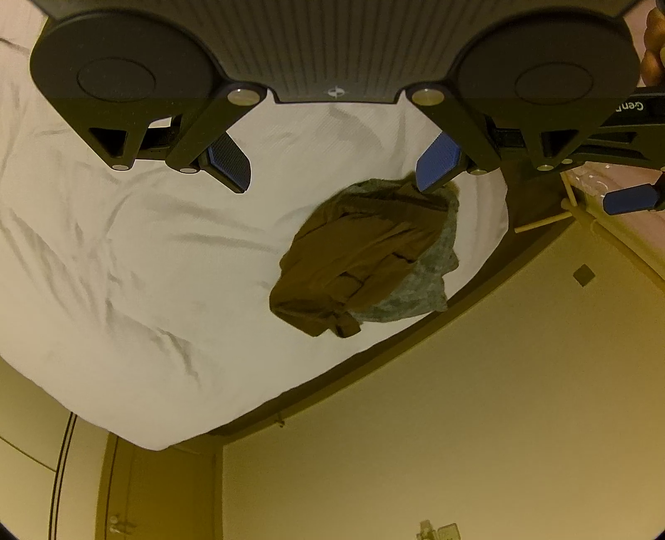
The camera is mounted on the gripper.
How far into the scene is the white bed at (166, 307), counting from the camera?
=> about 53.3 cm
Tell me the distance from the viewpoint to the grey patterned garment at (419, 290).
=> about 50.8 cm
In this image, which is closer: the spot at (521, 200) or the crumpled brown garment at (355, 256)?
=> the crumpled brown garment at (355, 256)
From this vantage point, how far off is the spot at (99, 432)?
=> about 137.6 cm
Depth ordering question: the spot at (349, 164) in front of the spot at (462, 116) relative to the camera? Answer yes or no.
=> no
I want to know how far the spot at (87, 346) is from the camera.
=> about 55.2 cm
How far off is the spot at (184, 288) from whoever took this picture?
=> about 51.7 cm
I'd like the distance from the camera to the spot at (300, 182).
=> about 43.0 cm
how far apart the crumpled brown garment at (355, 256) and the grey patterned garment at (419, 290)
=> about 14.7 cm
